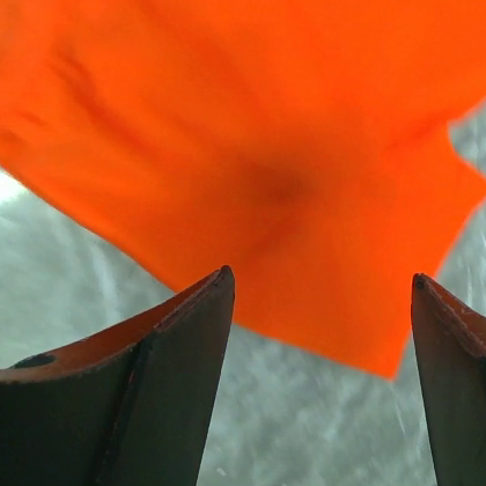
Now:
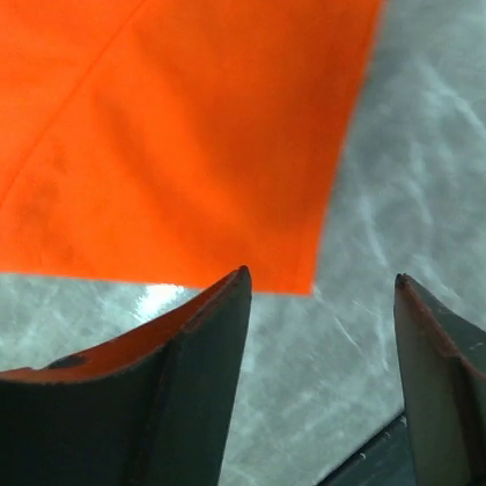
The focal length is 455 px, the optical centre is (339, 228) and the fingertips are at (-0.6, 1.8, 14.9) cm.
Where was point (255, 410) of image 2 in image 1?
[320, 479]
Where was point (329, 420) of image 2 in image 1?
out of view
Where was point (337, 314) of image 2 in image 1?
[398, 402]
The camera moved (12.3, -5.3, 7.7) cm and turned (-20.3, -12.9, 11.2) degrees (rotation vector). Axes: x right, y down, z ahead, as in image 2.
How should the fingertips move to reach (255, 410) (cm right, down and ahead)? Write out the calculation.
Match in image 1: (320, 479)
Lens distortion: small
Corrected for the turn = (320, 479) rotated by (20.3, 12.9, -11.2) degrees = (450, 290)
Parallax in x = 450 - 255 = 195 px
Pixels from centre = 450 - 339 = 111 px
Depth = (focal length * move right - pixels from centre * move ahead) / parallax = (455 * 12.3 - 111 * 7.7) / 195 = (5596.5 - 854.7) / 195 = 4741.8 / 195 = 24.3 cm
Right of the camera = (x - centre x) * depth / focal length = (255 - 339) * 24.3 / 455 = -4.5 cm
Down from the camera = (y - centre y) * depth / focal length = (410 - 228) * 24.3 / 455 = 9.7 cm
Offset = (right, down, depth) - fingertips = (-4.5, 9.7, 24.3) - (-0.6, 1.8, 14.9) = (-3.9, 7.9, 9.4) cm
Is that point where the fingertips would close? no
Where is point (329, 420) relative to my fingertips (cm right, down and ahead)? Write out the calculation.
Match in image 1: out of view, so can't triangulate
Estimated depth: about 25.7 cm
Right of the camera = (x - centre x) * depth / focal length = (329 - 339) * 25.7 / 455 = -0.6 cm
Down from the camera = (y - centre y) * depth / focal length = (420 - 228) * 25.7 / 455 = 10.8 cm
Offset = (right, down, depth) - fingertips = (-0.6, 10.8, 25.7) - (-0.6, 1.8, 14.9) = (0.0, 9.0, 10.8) cm
Is that point where the fingertips would close? no
